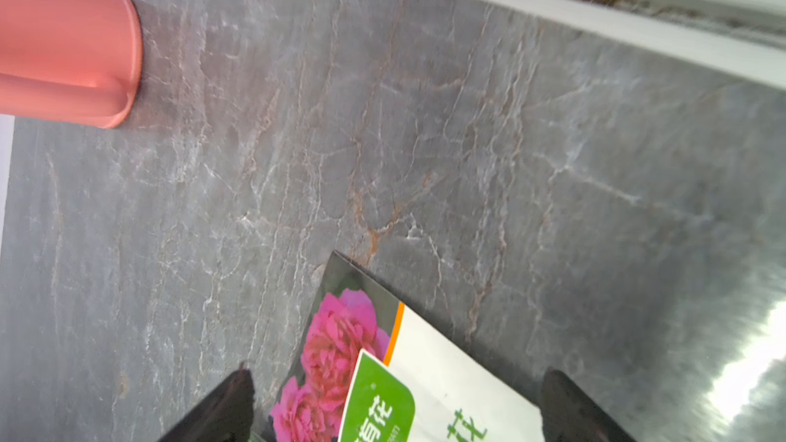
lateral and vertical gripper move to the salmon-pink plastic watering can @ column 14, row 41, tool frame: left: 20 centimetres / up: 8 centimetres
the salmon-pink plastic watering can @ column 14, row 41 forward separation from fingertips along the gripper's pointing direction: 13 centimetres
